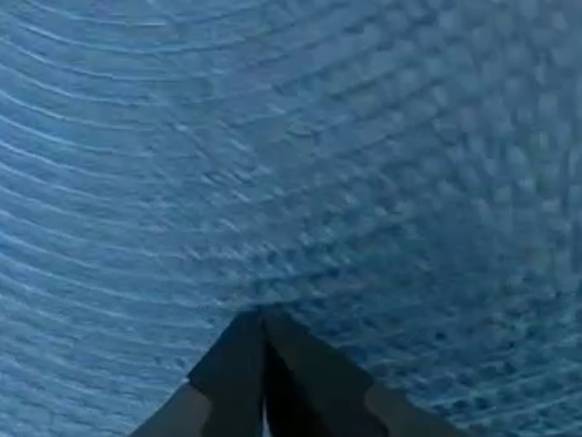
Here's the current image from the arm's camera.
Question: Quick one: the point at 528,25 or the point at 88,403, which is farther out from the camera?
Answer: The point at 88,403

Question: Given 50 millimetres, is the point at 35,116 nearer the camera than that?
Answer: No

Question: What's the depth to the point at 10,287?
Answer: 118 millimetres

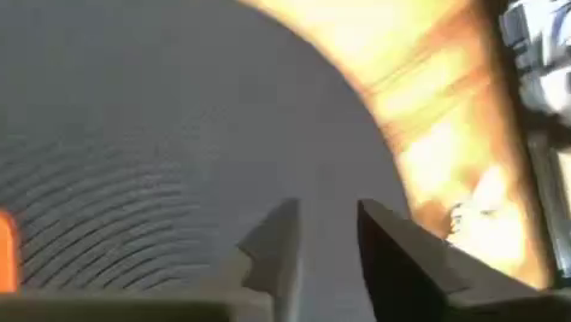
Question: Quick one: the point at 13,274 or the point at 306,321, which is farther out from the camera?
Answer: The point at 306,321

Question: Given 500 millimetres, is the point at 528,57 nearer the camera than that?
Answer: Yes

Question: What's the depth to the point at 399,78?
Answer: 265 millimetres

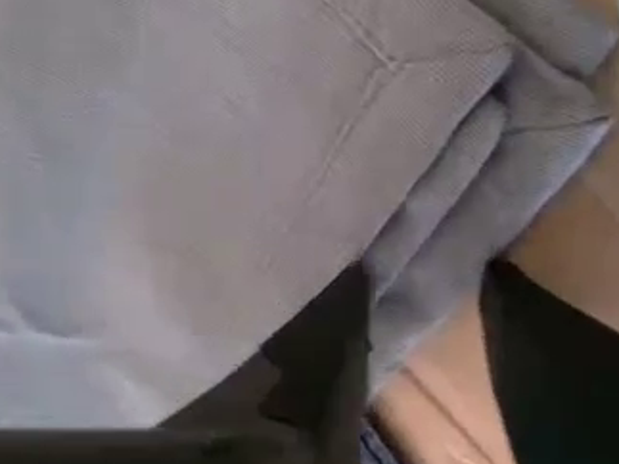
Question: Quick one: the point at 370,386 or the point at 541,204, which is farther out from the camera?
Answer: The point at 370,386

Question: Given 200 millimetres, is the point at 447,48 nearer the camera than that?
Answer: Yes

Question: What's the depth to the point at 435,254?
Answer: 93 millimetres

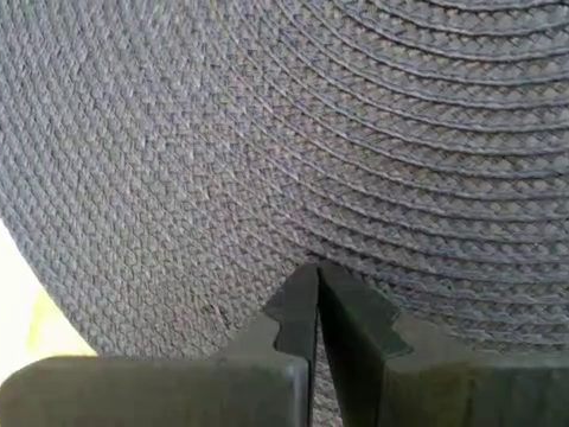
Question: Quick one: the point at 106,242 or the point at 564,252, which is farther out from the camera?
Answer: The point at 106,242

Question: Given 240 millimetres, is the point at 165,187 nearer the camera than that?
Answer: Yes

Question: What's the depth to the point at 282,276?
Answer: 109 millimetres

